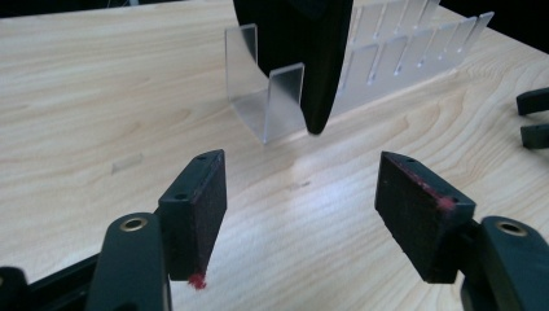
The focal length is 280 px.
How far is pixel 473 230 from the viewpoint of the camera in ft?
0.240

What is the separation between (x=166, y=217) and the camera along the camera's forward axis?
0.239 feet
